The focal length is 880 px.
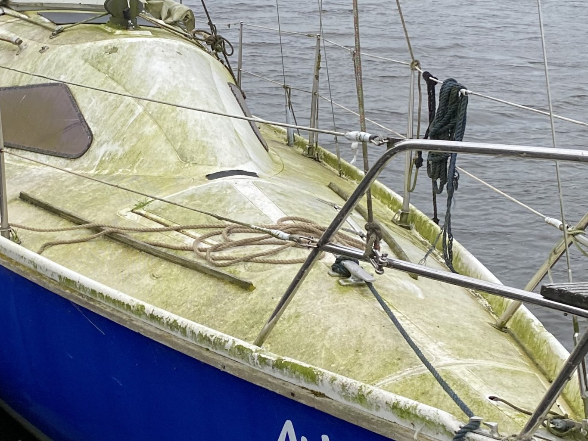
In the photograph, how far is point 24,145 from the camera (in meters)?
5.53

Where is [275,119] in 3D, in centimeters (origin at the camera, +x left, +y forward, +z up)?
(27, 1248, 143)

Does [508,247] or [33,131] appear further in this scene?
[508,247]

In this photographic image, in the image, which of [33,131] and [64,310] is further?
[33,131]

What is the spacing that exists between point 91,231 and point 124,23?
203 cm

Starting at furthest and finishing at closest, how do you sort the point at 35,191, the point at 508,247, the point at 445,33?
the point at 445,33
the point at 508,247
the point at 35,191

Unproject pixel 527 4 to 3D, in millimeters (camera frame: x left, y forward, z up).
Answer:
(-5712, 22080, 5301)

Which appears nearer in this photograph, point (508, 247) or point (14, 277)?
point (14, 277)

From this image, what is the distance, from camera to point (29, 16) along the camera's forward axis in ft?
21.7

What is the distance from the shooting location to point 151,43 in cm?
568

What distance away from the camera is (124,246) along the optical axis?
4.49m

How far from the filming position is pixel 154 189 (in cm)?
495

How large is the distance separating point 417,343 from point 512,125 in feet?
33.1

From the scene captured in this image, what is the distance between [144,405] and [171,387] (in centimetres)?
26

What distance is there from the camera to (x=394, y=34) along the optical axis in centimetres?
1776

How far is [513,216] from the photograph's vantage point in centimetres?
1018

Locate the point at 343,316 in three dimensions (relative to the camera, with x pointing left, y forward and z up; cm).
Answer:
(-21, 379, -41)

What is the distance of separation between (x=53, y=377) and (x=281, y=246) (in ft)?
4.67

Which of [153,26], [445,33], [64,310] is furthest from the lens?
[445,33]

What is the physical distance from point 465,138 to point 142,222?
8.61 metres

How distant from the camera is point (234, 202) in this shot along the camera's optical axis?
4646mm

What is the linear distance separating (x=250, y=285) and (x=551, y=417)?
1.43 m

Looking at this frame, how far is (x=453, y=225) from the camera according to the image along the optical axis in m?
9.79
